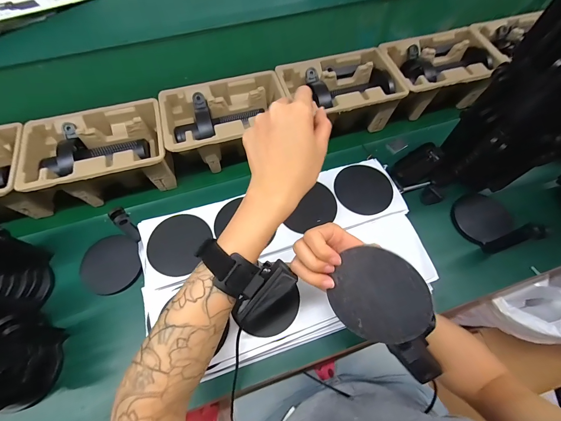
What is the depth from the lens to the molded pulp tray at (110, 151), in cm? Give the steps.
Opposite edges: (15, 184), (170, 154)
Actual size parallel to the image plane ≈ 29.0 cm
Size in the image = √((170 − 15)² + (184 − 154)²) = 158 px
Focal length ≈ 280 px
Depth = focal length × actual size ÷ size in the image = 280 × 29.0 ÷ 158 = 51.4 cm
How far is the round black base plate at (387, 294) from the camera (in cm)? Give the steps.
Opposite edges: (326, 294), (430, 294)
Actual size parallel to the image plane ≈ 9.6 cm
Size in the image = 430 − 326 = 104 px
Depth = focal length × actual size ÷ size in the image = 280 × 9.6 ÷ 104 = 25.8 cm
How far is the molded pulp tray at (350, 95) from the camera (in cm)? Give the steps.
Opposite edges: (287, 95), (400, 73)
Actual size parallel to the image plane ≈ 24.1 cm
Size in the image = √((400 − 287)² + (95 − 73)²) = 115 px
Depth = focal length × actual size ÷ size in the image = 280 × 24.1 ÷ 115 = 58.7 cm
